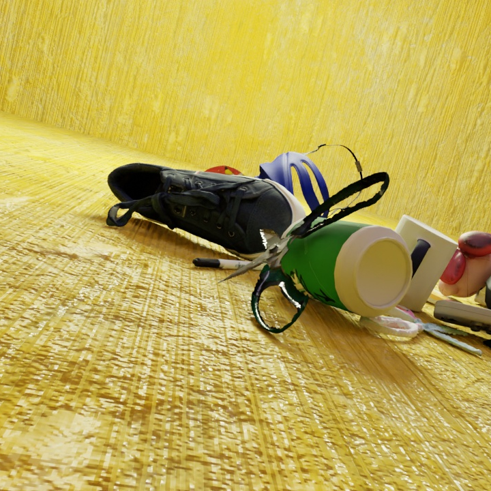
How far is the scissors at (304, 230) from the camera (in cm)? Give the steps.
Opposite edges: (251, 301), (387, 187)
Physical size parallel to the image plane ≈ 16.6 cm
Size in the image = √((387 - 251)² + (301 - 187)²) = 177 px
Focal length ≈ 630 px
Depth = focal length × physical size / size in the image = 630 × 16.6 / 177 = 59.1 cm
